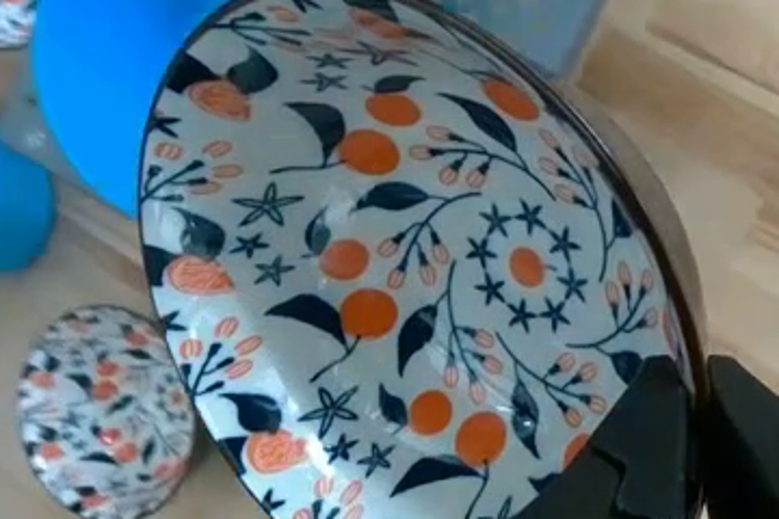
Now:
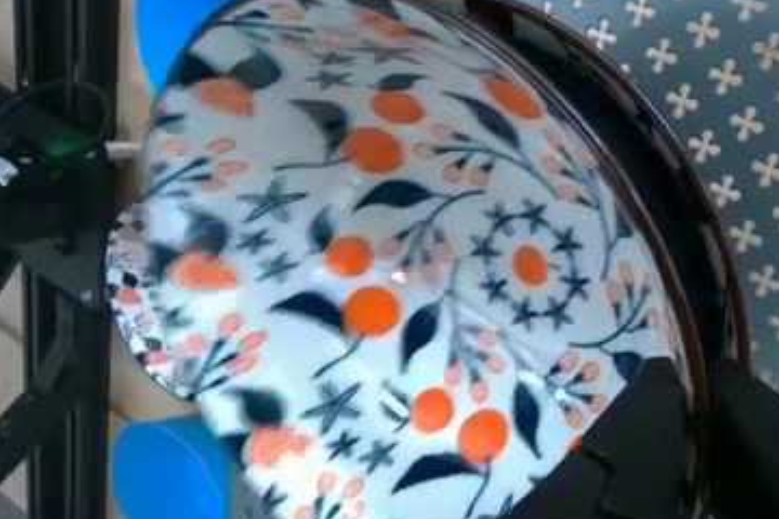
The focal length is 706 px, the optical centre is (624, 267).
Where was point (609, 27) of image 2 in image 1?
out of view
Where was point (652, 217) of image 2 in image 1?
moved
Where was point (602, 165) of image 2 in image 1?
moved
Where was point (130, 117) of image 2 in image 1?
out of view
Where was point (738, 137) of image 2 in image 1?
out of view
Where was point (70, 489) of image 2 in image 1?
out of view
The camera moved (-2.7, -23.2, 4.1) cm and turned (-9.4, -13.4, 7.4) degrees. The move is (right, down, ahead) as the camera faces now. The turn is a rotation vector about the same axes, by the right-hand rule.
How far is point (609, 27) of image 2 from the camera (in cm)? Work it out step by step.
In image 1: out of view, so can't triangulate
Estimated depth ≈ 16.4 cm
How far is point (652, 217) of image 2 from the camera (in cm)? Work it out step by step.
In image 1: it moved, so can't triangulate
Estimated depth ≈ 9.6 cm
